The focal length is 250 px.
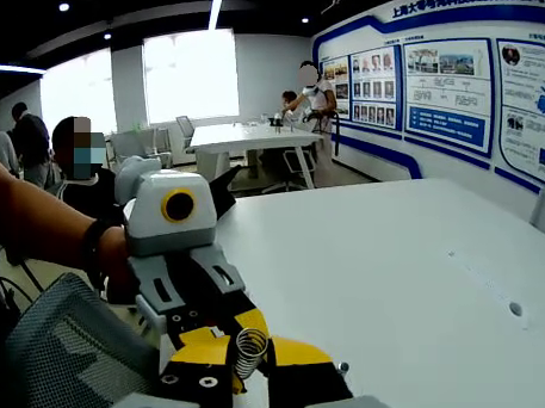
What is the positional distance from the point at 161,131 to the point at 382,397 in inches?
180.92

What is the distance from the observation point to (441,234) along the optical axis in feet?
1.781

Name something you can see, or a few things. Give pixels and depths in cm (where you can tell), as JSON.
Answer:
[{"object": "spring", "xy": [249, 347], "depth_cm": 10.9}, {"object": "mesh chair", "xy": [62, 356]}]

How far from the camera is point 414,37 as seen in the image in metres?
2.009

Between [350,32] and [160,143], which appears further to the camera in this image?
[160,143]

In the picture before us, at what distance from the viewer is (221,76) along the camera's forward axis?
4175 mm

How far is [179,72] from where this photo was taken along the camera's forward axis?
390.2cm

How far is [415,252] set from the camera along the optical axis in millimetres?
478

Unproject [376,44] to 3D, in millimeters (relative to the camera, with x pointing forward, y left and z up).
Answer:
(2659, -1419, 2129)

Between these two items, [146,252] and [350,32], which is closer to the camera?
[146,252]

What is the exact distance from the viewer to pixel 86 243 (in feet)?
0.759

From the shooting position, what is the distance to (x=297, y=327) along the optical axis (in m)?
0.320

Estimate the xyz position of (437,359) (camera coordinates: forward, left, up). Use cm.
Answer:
(23.5, -22.8, -20.2)

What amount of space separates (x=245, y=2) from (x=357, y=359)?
448.7 cm

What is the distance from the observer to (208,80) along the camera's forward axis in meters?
4.128

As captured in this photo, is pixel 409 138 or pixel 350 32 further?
pixel 350 32

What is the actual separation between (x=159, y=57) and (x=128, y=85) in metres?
0.758

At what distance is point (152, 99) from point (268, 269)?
460.9 centimetres
